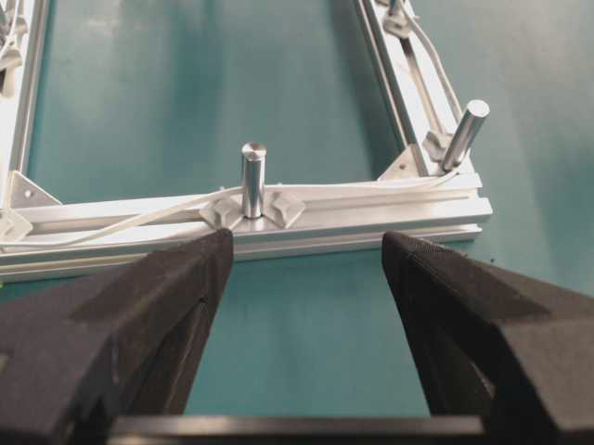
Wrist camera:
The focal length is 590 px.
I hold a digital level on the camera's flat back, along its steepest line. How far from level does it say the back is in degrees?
33

